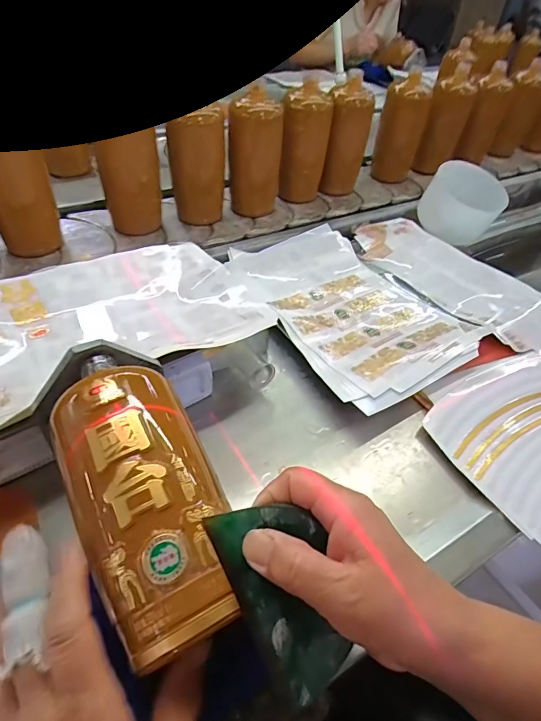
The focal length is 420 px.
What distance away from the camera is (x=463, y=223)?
2.278 ft

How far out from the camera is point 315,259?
0.628 m

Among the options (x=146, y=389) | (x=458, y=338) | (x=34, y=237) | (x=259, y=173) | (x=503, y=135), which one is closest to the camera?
(x=146, y=389)

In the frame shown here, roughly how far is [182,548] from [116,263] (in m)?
0.374

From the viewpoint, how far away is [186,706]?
20.8 centimetres

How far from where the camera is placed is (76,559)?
0.216m

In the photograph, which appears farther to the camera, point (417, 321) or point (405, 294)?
point (405, 294)

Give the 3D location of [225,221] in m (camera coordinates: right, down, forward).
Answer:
(-0.074, -0.228, 0.685)

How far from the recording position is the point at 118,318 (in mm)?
445

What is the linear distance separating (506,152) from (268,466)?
107.9 centimetres

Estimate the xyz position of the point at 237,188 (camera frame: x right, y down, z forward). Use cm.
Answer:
(-5.2, -27.5, 67.2)

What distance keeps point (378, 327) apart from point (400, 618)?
38.5 centimetres

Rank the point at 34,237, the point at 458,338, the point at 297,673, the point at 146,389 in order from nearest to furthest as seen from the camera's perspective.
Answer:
1. the point at 297,673
2. the point at 146,389
3. the point at 458,338
4. the point at 34,237

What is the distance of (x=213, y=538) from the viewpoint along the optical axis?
8.78 inches

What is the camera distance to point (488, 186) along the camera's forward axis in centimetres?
65.2

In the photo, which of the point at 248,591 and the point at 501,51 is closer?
the point at 248,591

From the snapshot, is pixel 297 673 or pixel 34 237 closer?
pixel 297 673

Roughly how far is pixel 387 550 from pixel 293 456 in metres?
0.194

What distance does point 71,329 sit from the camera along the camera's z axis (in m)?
0.427

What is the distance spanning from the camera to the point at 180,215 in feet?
2.191

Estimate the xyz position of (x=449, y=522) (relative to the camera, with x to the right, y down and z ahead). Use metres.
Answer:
(0.149, 0.135, 0.350)

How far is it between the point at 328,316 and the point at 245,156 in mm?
297

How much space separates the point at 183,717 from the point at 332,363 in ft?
1.062
